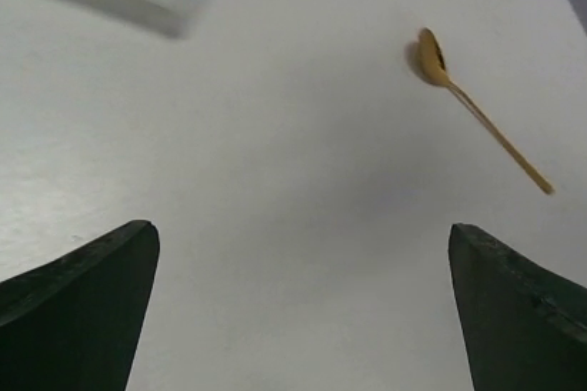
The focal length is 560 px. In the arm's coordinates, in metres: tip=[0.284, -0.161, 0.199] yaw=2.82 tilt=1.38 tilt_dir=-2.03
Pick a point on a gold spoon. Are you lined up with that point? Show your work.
Gold spoon: pixel (432, 60)
Where the gripper would land, going straight down: (110, 333)
Gap right in the picture: about 0.231 m
Gap up in the picture: about 0.254 m
Picture right, in the arm's axes = (cos(yaw), sin(yaw)) = (cos(2.82), sin(2.82)) = (-0.949, 0.316)
Picture up, in the arm's axes = (-sin(yaw), cos(yaw)) = (-0.316, -0.949)
Move = gap right * picture right + gap up * picture up = 0.231 * (-0.949, 0.316) + 0.254 * (-0.316, -0.949) = (-0.299, -0.168) m
Goal = tip + move = (0.284, -0.161) + (-0.299, -0.168) = (-0.015, -0.329) m
Length of the move = sqrt((-0.299)^2 + (-0.168)^2) = 0.343 m
Lined up (within 0.02 m)? 0.343 >= 0.02, so no
